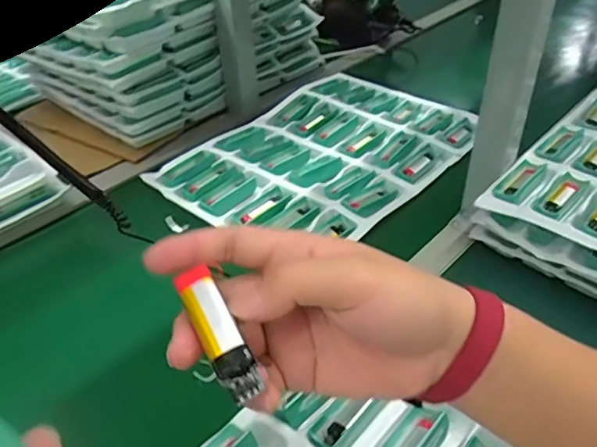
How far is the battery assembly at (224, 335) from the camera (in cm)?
24.5
